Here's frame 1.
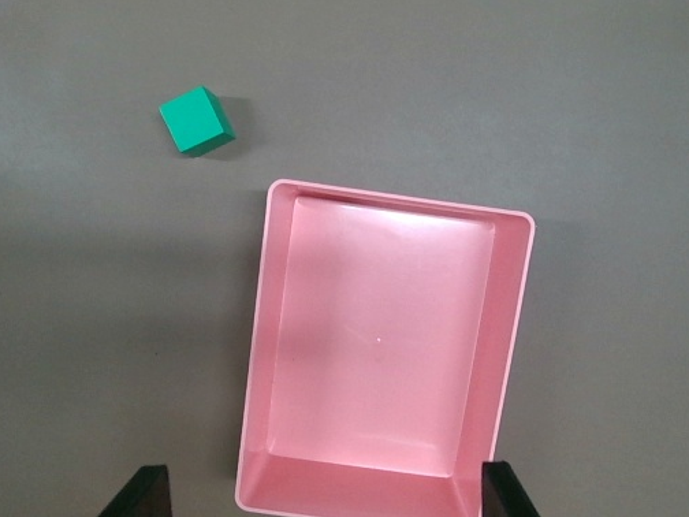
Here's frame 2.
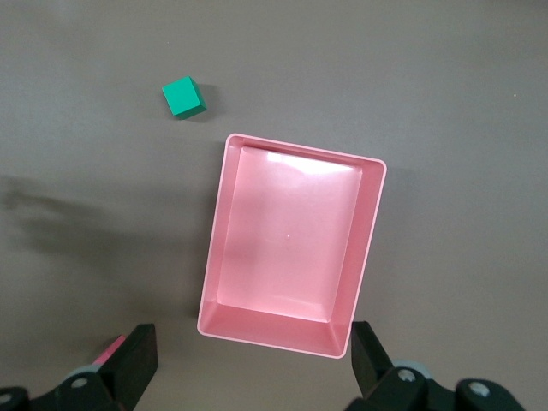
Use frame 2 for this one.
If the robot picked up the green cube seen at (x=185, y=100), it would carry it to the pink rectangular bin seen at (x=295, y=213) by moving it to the right in the frame.
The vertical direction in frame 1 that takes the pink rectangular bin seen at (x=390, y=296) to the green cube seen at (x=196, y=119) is up.
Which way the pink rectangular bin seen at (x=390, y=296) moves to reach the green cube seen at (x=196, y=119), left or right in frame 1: left.
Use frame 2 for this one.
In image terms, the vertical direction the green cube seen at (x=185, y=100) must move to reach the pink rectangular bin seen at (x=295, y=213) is down.
